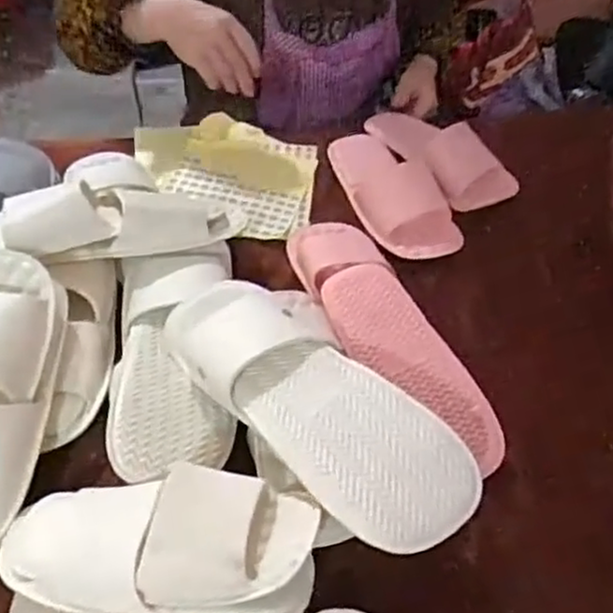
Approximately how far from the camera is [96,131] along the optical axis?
2432mm

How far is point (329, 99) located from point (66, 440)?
2.113 feet

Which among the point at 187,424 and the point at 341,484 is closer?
the point at 341,484

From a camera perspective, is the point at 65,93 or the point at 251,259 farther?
the point at 65,93

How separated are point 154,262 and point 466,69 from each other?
2.985ft

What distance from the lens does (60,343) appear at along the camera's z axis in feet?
2.223

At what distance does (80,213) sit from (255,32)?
1.436 ft

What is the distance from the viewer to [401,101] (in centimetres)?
100.8

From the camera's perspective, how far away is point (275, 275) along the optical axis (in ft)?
2.744

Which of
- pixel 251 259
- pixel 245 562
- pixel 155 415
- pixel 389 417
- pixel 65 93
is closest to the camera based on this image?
pixel 245 562

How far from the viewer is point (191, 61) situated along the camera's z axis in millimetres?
893

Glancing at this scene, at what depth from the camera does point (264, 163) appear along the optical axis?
3.037 feet

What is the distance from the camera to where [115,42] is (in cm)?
94.0

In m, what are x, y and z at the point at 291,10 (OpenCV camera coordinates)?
(-0.021, -0.409, 1.006)

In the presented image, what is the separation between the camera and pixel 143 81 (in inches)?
98.49

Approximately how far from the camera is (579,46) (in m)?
1.448

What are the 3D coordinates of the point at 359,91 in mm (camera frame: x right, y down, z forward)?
(80, -321, 1080)

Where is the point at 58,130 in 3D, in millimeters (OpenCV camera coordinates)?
(-812, -577, 2417)

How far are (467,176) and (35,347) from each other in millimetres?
532

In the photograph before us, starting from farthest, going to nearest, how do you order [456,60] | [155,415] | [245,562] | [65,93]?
[65,93]
[456,60]
[155,415]
[245,562]

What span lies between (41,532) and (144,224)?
315mm

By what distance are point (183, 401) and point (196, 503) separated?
136 millimetres

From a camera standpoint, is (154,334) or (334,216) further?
(334,216)
